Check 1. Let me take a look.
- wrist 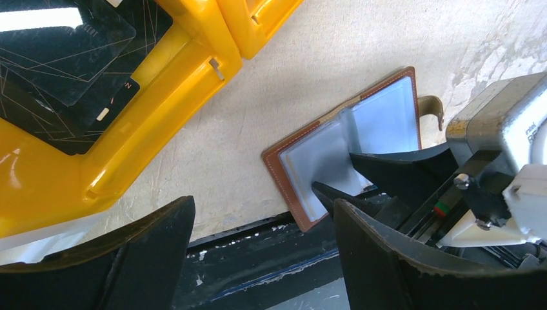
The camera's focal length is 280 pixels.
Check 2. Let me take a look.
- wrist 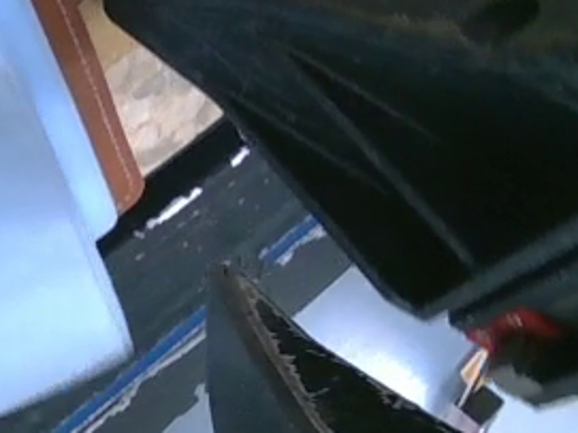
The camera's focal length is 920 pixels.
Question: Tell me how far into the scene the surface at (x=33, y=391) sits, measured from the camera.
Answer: 21.3 centimetres.

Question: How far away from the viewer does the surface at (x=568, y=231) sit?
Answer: 12.6 centimetres.

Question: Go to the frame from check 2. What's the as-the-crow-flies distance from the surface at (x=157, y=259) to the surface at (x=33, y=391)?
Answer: 5.2 centimetres.

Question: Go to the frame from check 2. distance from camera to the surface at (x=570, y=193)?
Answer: 13.3 centimetres.

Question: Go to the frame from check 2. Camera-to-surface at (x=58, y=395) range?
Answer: 24.9 centimetres.

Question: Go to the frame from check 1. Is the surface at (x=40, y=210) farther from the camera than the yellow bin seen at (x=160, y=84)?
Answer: No.

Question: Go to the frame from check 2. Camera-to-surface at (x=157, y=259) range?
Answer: 24.8 centimetres.

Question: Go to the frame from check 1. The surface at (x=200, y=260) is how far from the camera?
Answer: 24.8 centimetres.

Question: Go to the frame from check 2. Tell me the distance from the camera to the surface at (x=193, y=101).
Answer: 22.1 centimetres.

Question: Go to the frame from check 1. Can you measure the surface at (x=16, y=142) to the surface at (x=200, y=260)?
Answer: 16.1 centimetres.

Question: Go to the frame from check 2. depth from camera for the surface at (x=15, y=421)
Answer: 24.0 centimetres.

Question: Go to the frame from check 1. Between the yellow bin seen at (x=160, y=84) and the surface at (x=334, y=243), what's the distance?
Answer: 25.2 centimetres.

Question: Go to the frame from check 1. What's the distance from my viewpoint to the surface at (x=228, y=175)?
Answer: 22.6 centimetres.

